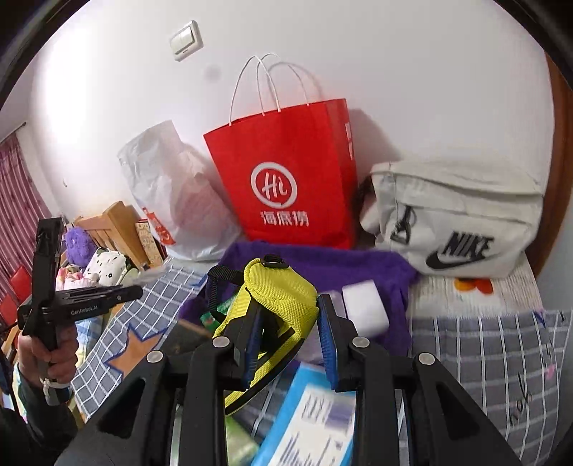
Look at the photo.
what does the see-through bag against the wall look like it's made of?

It looks like thin, translucent plastic.

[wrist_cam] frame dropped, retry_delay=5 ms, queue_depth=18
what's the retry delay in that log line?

5 ms

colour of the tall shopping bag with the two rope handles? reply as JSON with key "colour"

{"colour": "red"}

Report the depth value at the yellow pouch near (283, 290).

Approximately 11.0 centimetres.

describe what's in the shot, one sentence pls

A black gripper holds a yellow item over a bed with a checked cover, with several bags and a purple cloth by the wall behind it and another gripper held by a hand at the left.

